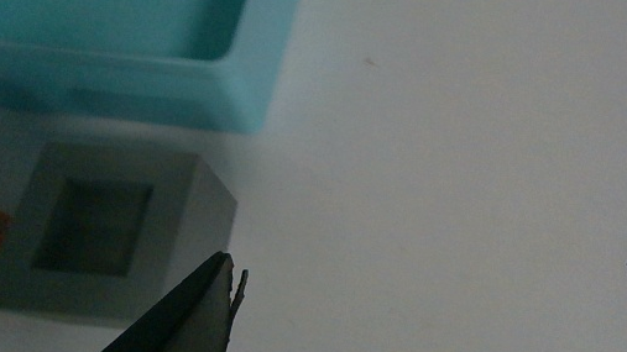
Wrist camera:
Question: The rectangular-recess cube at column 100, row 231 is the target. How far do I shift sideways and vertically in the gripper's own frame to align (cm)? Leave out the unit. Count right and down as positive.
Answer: -15.7, 10.5

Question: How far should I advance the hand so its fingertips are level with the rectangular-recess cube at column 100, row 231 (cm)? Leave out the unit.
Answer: 13.3

